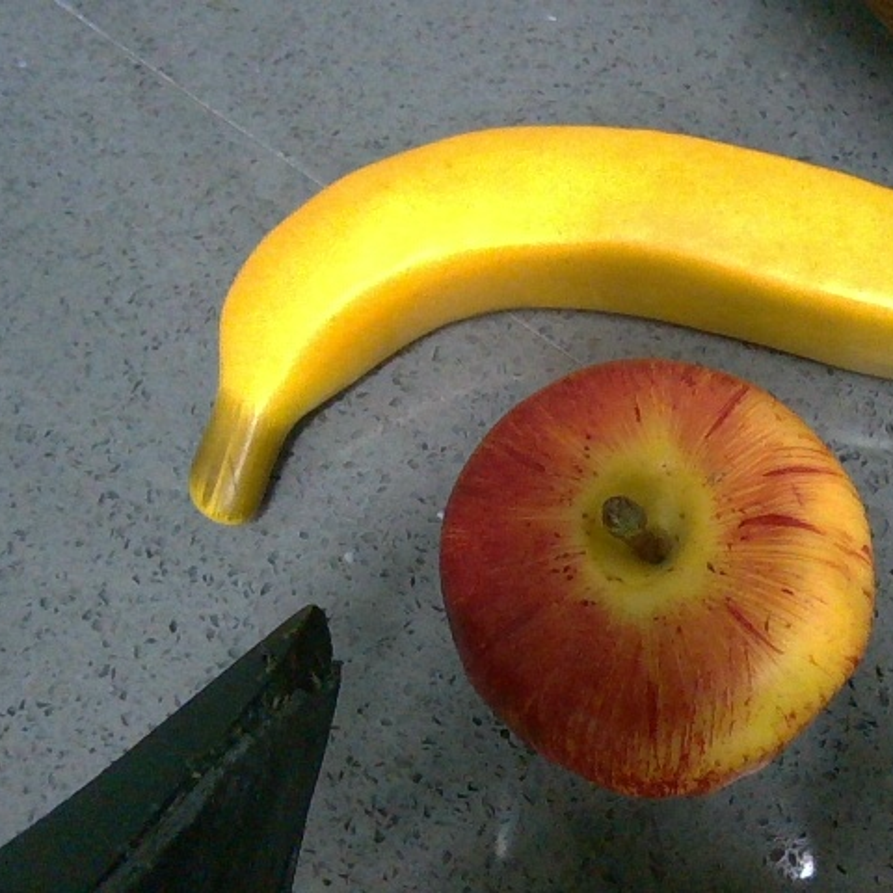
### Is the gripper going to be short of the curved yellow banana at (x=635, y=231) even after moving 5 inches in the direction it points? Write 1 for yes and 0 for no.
0

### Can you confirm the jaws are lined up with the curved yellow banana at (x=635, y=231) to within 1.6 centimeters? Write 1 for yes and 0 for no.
0

